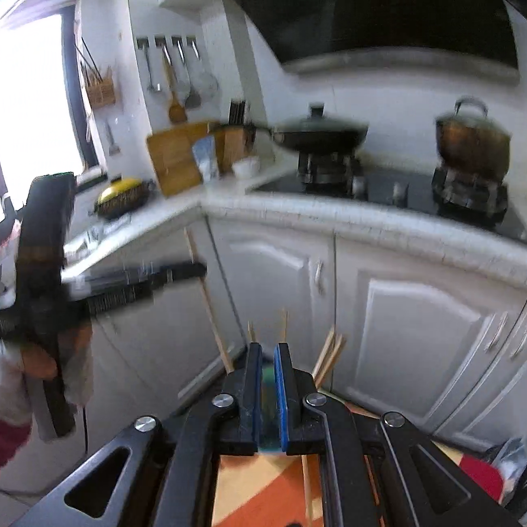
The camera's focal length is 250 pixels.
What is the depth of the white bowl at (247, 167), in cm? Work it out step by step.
Real span ≈ 10.6 cm
Edges: (233, 172), (260, 163)
Apparent span = √((260 - 233)² + (172 - 163)²) = 28 px
Distance from the camera = focal length × real span / apparent span = 250 × 10.6 / 28 = 94.6 cm
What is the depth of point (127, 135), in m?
0.890
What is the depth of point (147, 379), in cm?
78.0
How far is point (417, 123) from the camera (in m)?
0.622
